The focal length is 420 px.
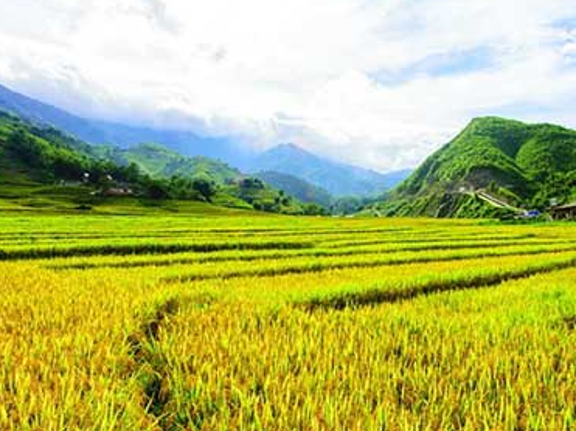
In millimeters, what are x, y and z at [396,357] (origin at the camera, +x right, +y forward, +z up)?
(1029, 3813, -1346)

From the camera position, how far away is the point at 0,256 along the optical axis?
1453 centimetres

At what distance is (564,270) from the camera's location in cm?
1130

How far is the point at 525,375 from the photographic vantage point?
3.16 m

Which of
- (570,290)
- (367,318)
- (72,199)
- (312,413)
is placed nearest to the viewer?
(312,413)

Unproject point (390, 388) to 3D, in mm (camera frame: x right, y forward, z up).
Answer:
(758, 2969, -1280)

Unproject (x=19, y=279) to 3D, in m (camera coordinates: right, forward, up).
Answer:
(-5.11, 8.47, -1.28)

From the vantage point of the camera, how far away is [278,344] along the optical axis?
400 cm

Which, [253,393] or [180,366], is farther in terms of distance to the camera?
[180,366]

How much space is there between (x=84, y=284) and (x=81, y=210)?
216ft

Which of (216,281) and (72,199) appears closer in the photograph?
(216,281)

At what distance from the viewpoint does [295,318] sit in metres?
5.29

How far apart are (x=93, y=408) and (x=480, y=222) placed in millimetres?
60854

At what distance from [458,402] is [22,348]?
145 inches

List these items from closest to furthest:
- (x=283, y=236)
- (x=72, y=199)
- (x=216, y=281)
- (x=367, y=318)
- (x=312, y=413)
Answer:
(x=312, y=413) → (x=367, y=318) → (x=216, y=281) → (x=283, y=236) → (x=72, y=199)

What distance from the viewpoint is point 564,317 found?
17.3 ft

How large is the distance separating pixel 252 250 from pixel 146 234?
8.45 m

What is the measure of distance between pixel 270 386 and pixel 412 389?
1066mm

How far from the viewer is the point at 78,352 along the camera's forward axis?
3.77 meters

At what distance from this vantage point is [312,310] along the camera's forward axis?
613 centimetres

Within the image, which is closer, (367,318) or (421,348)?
(421,348)

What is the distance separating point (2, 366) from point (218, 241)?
1657cm

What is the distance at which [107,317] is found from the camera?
5282 millimetres
